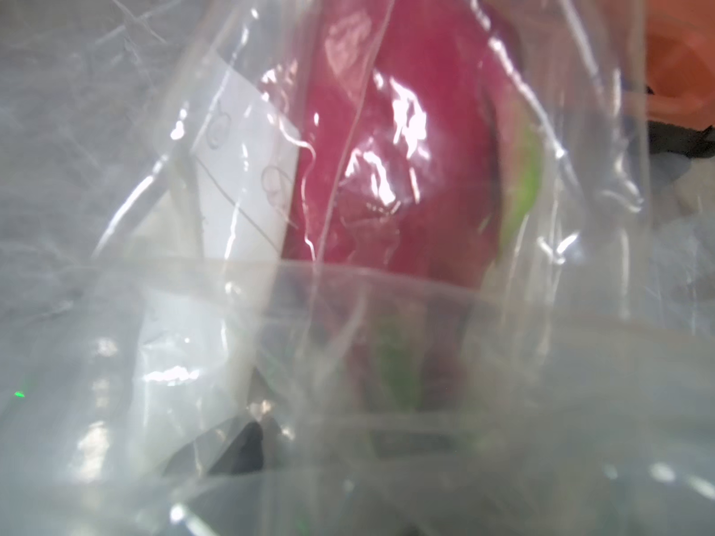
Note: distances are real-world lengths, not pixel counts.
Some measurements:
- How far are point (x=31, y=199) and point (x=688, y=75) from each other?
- Roughly 367 mm in a straight line.
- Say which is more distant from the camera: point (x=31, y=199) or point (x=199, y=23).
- The more distant is point (x=199, y=23).
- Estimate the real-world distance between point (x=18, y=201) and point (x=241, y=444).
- roughly 132 mm
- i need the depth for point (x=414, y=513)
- Maybe 96 mm.
